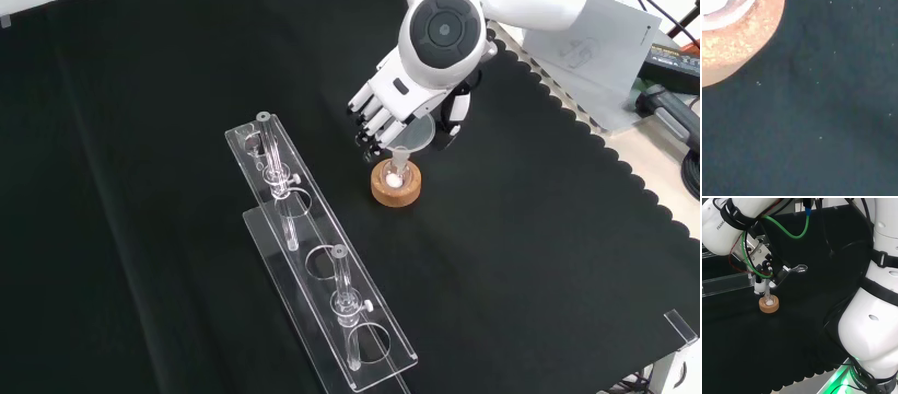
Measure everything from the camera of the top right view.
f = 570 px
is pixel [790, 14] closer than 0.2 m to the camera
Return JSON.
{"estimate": false}
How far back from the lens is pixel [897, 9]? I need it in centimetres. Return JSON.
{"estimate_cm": 31.0}
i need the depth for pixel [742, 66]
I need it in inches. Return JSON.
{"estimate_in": 10.0}
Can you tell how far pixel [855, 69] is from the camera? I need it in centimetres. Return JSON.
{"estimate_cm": 28.5}
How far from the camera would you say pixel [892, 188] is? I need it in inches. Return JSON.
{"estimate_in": 10.9}
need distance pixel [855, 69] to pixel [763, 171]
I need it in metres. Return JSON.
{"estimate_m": 0.074}
